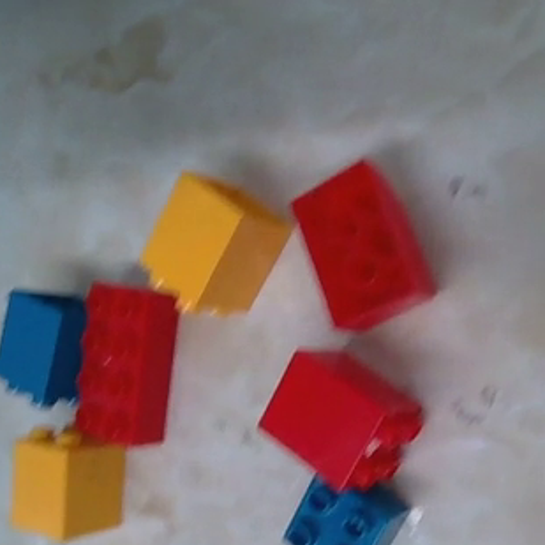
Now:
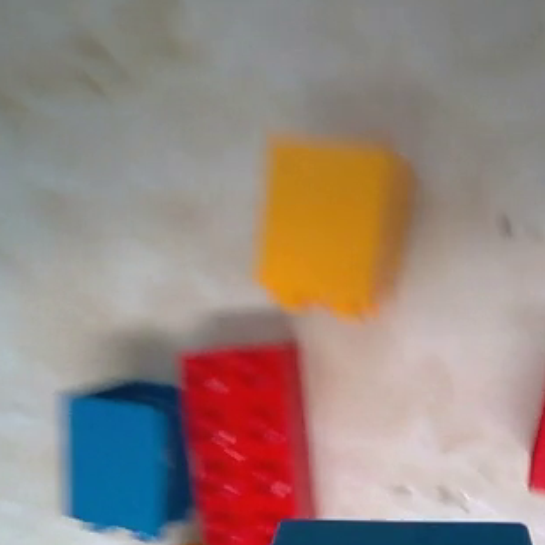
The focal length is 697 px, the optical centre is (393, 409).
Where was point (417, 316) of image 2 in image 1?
[256, 297]
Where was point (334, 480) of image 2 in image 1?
[180, 405]
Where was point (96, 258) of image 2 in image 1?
[75, 204]
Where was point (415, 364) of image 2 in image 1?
[248, 332]
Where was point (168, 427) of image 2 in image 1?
[66, 329]
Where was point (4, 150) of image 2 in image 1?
[40, 116]
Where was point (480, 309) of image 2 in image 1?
[297, 302]
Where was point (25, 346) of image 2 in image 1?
[20, 255]
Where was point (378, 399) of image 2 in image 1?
[220, 352]
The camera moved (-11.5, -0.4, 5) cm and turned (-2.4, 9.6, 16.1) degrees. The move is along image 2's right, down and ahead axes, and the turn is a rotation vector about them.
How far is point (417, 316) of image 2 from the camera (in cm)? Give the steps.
In image 1: (256, 297)
Lens distortion: small
Without the rotation = (256, 297) rotated by (2.4, -9.6, -16.1) degrees = (97, 322)
Disparity in x = 97 - 417 = -320 px
Pixels from centre = 97 - 393 = -296 px
Depth = (focal length × move right - pixels from centre × move ahead) / disparity = (697 × (-11.5) - (-296) × 5) / (-320) = (-8015.5 - (-1480)) / (-320) = -6535.5 / (-320) = 20.4 cm
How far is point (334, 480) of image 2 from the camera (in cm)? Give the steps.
In image 1: (180, 405)
Lens distortion: small
Without the rotation = (180, 405) rotated by (2.4, -9.6, -16.1) degrees = (50, 455)
Disparity in x = 50 - 334 = -284 px
Pixels from centre = 50 - 393 = -343 px
Depth = (focal length × move right - pixels from centre × move ahead) / disparity = (697 × (-11.5) - (-343) × 5) / (-284) = (-8015.5 - (-1715)) / (-284) = -6300.5 / (-284) = 22.2 cm
